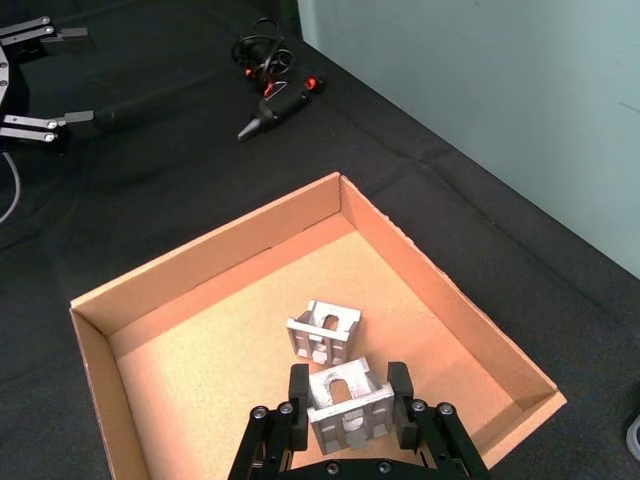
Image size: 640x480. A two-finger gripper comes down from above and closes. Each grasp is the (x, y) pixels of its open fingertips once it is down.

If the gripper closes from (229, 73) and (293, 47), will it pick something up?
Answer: Yes

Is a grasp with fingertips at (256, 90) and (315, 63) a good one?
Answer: Yes

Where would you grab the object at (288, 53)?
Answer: [[251, 93], [306, 62]]

